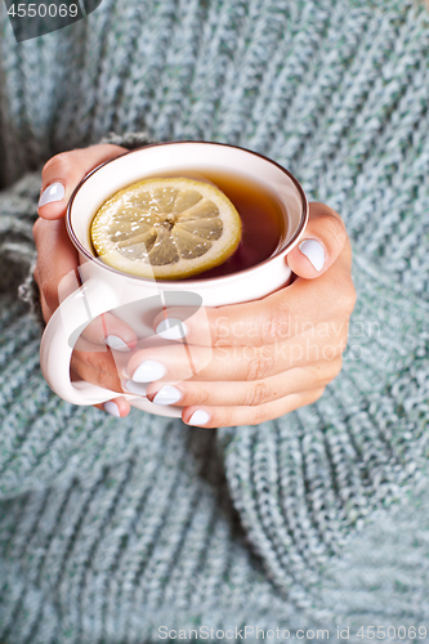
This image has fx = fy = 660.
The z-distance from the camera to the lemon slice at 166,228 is 0.276 m.
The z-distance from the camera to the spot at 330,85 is 0.380 m.
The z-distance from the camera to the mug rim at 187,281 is 0.233 m.
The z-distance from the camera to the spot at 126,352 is 0.268 m.
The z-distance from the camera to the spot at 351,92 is 0.375 m.
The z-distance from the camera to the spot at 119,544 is 0.377 m.
